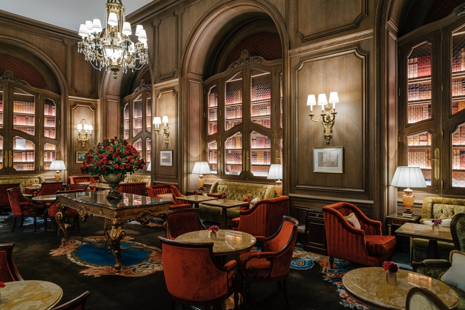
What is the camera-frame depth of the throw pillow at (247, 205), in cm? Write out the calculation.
Edge pixels: (247, 195), (244, 210)
Actual size parallel to the image plane ≈ 29.3 cm
Size in the image = √((247 − 244)² + (210 − 195)²) = 15 px
Focal length ≈ 330 px
Depth = focal length × actual size ÷ size in the image = 330 × 29.3 ÷ 15 = 644.6 cm
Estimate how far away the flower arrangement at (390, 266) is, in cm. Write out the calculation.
Edge pixels: (382, 264), (398, 268)
Actual size parallel to the image plane ≈ 12.0 cm
Size in the image = √((398 − 382)² + (268 − 264)²) = 16 px
Depth = focal length × actual size ÷ size in the image = 330 × 12.0 ÷ 16 = 247.5 cm
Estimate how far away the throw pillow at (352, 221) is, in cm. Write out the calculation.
Edge pixels: (350, 213), (360, 229)
Actual size parallel to the image plane ≈ 25.0 cm
Size in the image = √((360 − 350)² + (229 − 213)²) = 19 px
Depth = focal length × actual size ÷ size in the image = 330 × 25.0 ÷ 19 = 434.2 cm
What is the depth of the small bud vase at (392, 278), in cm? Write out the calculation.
Edge pixels: (389, 270), (389, 284)
Actual size parallel to the image plane ≈ 9.6 cm
Size in the image = 284 − 270 = 14 px
Depth = focal length × actual size ÷ size in the image = 330 × 9.6 ÷ 14 = 226.3 cm
